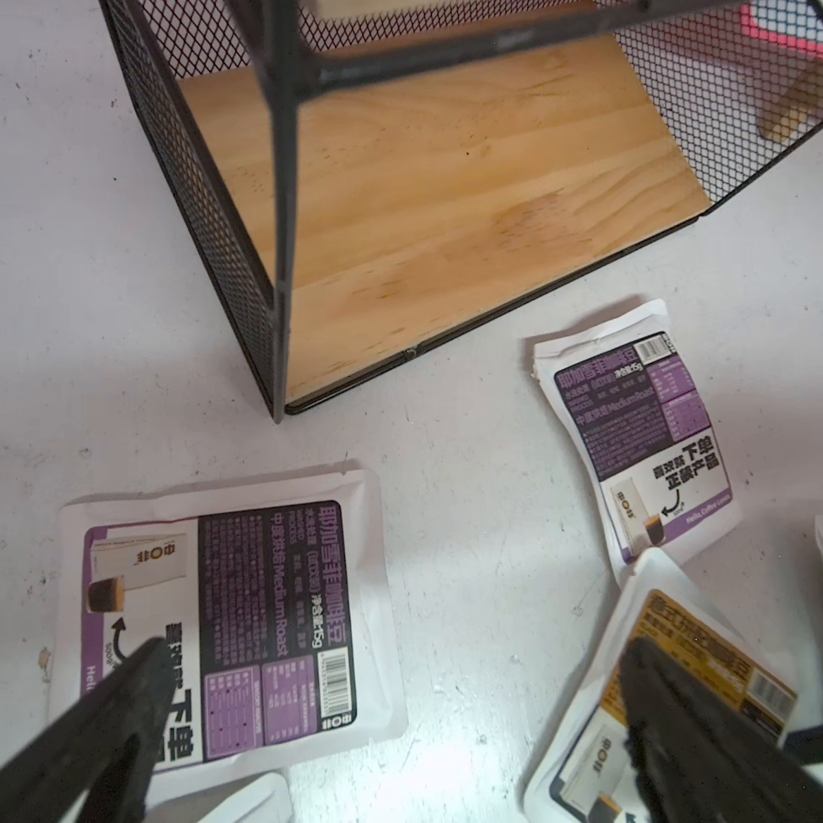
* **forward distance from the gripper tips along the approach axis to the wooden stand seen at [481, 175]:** 8.2 inches
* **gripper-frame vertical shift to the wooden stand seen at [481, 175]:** Up 3.1 inches
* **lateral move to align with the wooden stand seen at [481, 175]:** Right 1.9 inches
